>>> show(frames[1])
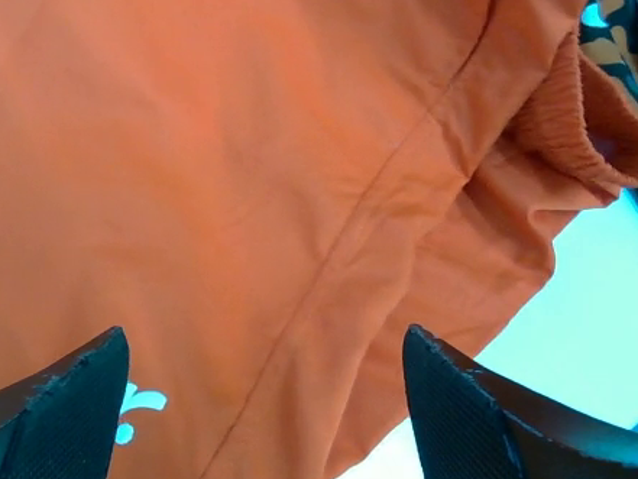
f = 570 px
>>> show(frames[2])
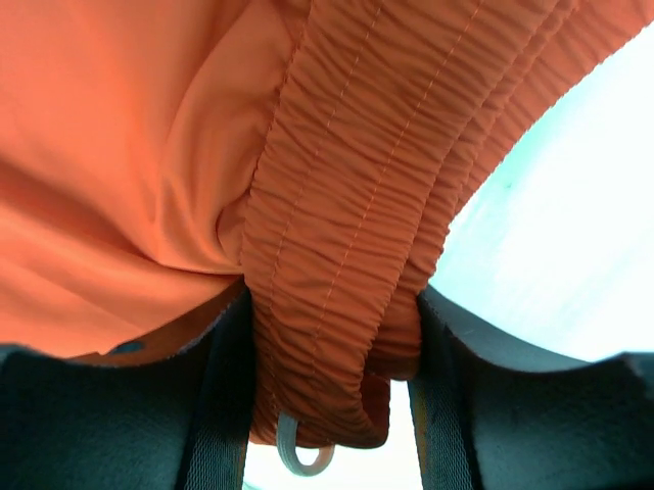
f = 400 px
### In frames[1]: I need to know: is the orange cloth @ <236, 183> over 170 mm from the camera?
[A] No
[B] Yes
B

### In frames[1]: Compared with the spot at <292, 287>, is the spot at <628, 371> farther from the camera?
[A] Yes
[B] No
A

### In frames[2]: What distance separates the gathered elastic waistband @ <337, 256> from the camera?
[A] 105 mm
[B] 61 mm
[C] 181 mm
A

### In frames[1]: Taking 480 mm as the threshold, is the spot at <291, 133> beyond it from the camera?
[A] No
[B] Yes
A

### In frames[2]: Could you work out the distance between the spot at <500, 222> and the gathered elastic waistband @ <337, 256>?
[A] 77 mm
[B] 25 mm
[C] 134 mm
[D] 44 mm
A

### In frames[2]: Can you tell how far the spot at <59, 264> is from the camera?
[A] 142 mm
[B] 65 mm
A

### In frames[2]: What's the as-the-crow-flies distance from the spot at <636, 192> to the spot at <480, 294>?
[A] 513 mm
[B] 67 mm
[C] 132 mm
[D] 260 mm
B

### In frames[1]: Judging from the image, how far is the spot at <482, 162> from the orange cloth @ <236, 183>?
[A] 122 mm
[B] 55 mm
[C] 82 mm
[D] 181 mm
A

